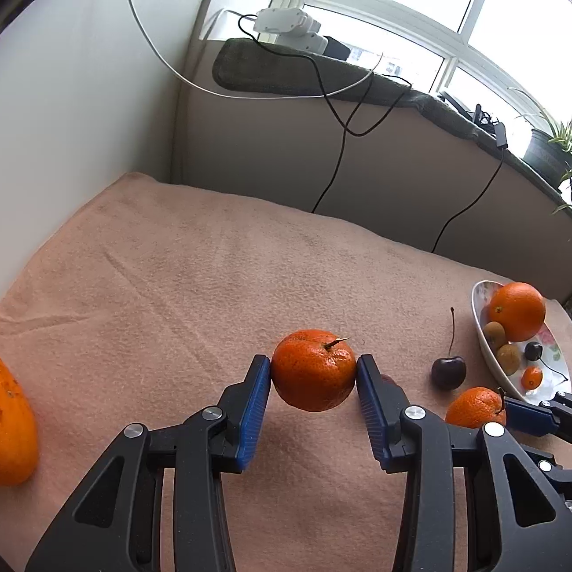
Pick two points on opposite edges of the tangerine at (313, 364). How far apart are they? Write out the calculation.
True size ≈ 3.8 cm
Edge pixels: (313, 329), (313, 412)
Size in pixels = 412 - 329 = 83 px
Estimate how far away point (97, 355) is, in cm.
12.1
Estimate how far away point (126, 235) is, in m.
0.194
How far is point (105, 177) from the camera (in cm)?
21.4
